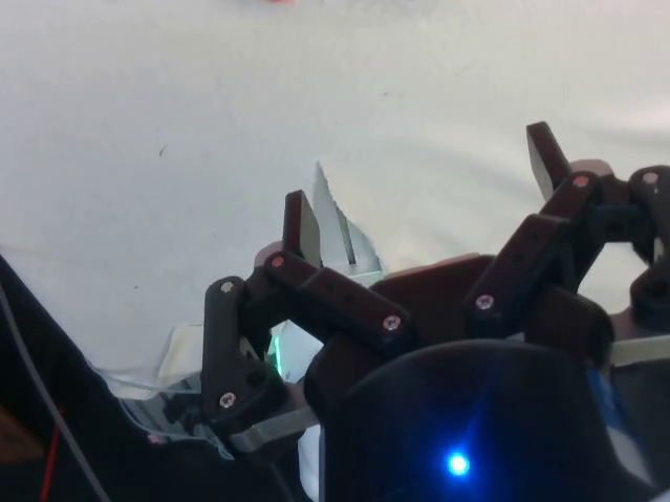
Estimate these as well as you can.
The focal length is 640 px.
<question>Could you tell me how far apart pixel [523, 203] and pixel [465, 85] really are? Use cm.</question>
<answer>18.1</answer>
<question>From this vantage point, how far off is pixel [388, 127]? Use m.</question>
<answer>0.637</answer>
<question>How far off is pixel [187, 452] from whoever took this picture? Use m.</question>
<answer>1.044</answer>
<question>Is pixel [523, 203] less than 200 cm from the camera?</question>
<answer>yes</answer>
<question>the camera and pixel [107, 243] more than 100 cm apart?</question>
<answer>no</answer>
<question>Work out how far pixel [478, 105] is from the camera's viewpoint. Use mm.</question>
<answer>628</answer>
